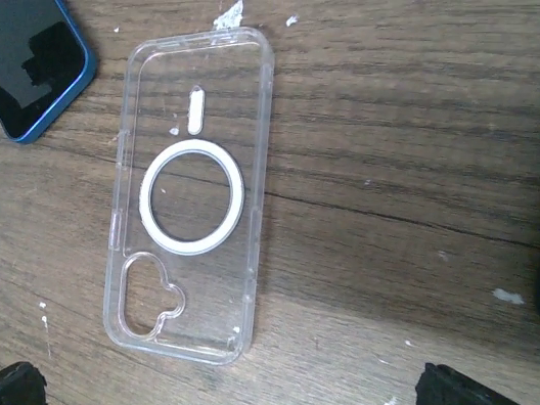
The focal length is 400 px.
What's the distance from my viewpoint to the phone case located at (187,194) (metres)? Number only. 0.197
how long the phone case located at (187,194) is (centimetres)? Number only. 16.0
